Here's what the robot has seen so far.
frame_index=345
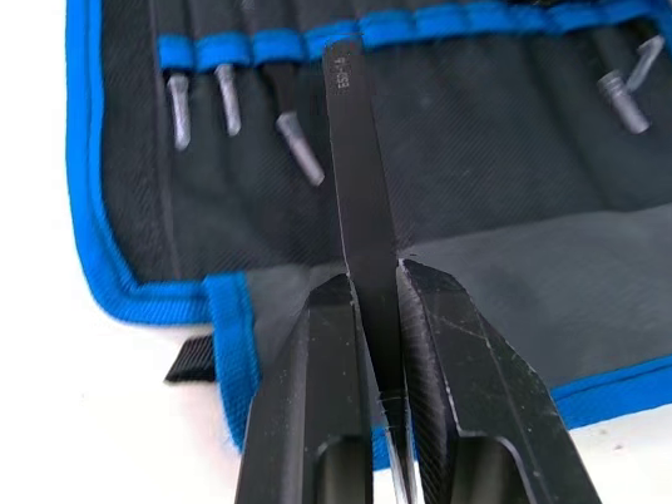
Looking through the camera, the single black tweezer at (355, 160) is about 11.1cm away.
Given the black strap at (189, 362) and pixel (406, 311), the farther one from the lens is the black strap at (189, 362).
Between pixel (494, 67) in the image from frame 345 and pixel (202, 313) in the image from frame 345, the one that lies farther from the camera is pixel (494, 67) in the image from frame 345.
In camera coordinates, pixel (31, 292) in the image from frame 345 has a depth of 12.7cm.
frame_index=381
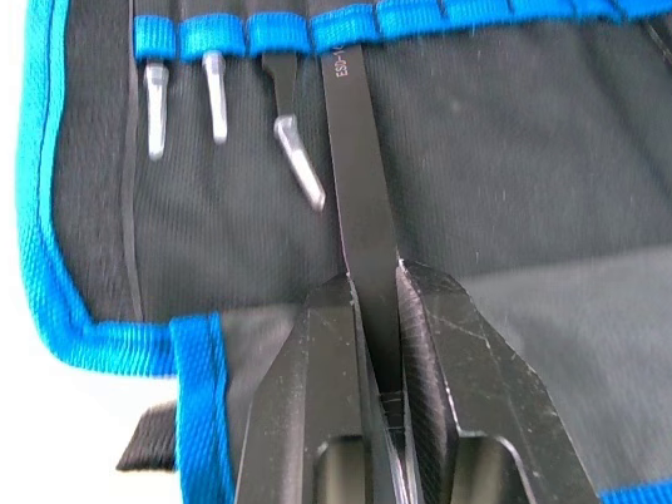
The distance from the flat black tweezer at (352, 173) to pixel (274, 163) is 2.5cm.
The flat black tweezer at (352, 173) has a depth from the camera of 10.3cm.
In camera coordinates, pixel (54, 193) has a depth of 11.0cm.
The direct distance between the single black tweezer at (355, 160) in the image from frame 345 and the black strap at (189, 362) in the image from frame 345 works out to 6.4cm.
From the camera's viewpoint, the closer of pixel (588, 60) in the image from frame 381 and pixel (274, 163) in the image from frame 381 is pixel (274, 163) in the image from frame 381.
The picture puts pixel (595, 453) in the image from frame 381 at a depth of 9.7cm.
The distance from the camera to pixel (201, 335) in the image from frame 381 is 10.1cm.
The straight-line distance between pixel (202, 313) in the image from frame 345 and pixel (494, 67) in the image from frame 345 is 12.5cm.
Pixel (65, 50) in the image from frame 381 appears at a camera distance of 12.5cm.
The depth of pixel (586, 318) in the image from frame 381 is 11.1cm.
